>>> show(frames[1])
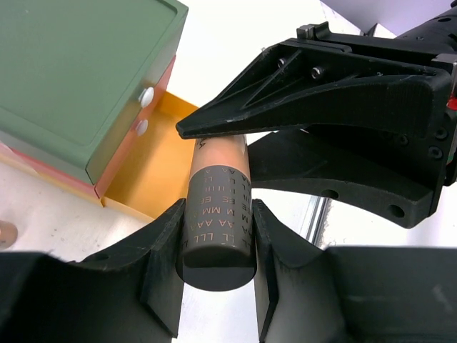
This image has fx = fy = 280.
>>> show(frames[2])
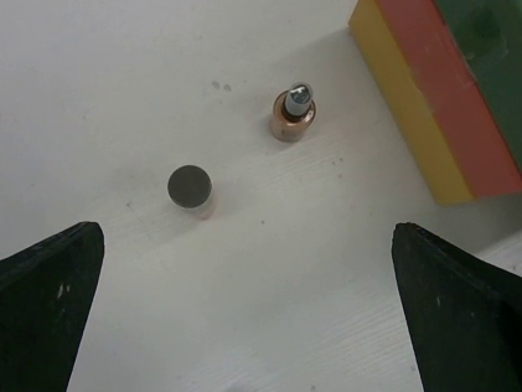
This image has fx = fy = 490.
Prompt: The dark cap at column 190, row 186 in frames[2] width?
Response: 3.0 cm

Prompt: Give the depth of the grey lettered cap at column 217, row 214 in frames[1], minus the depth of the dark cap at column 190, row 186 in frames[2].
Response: -22.7 cm

